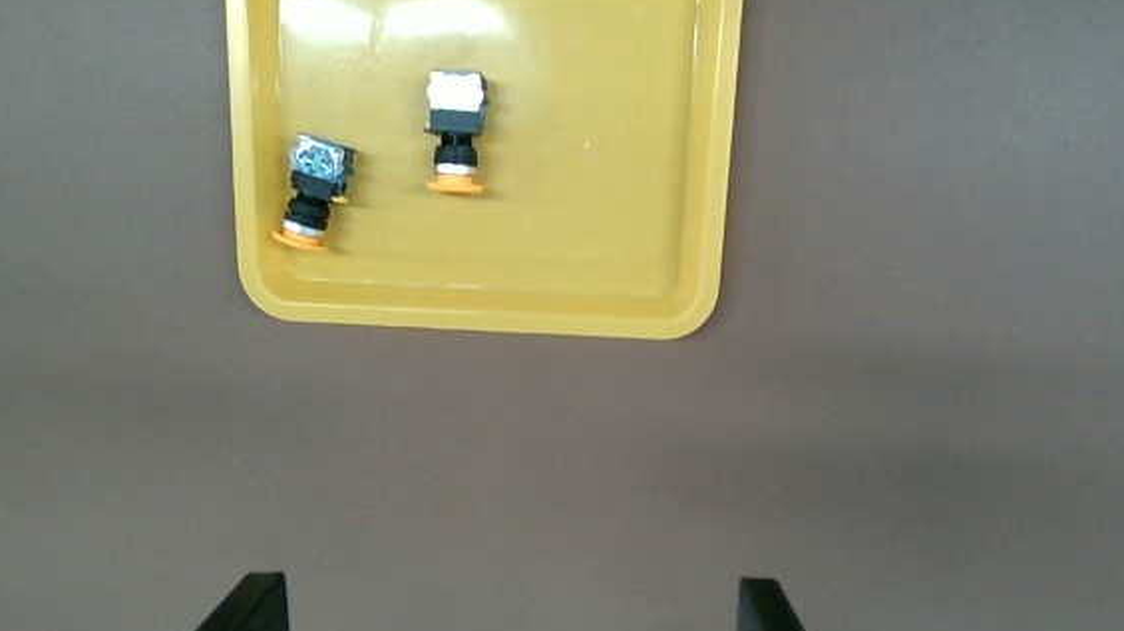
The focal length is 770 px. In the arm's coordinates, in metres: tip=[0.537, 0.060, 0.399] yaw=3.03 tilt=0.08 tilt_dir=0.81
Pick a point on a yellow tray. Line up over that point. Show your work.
Yellow tray: at (599, 30)
Spot straight below the gripper: (579, 295)
Gap right in the picture ≈ 0.017 m
Gap up in the picture ≈ 0.184 m
Picture right, in the arm's axes = (cos(yaw), sin(yaw)) = (cos(3.03), sin(3.03)) = (-0.994, 0.111)
Picture up, in the arm's axes = (-sin(yaw), cos(yaw)) = (-0.111, -0.994)
Move = gap right × picture right + gap up × picture up = 0.017 × (-0.994, 0.111) + 0.184 × (-0.111, -0.994) = (-0.037, -0.181) m
Target = tip + move = (0.537, 0.060) + (-0.037, -0.181) = (0.500, -0.121) m
Length of the move = √((-0.037)² + (-0.181)²) = 0.185 m
Lined up already (within 0.02 m)? 0.185 ≥ 0.02, so no
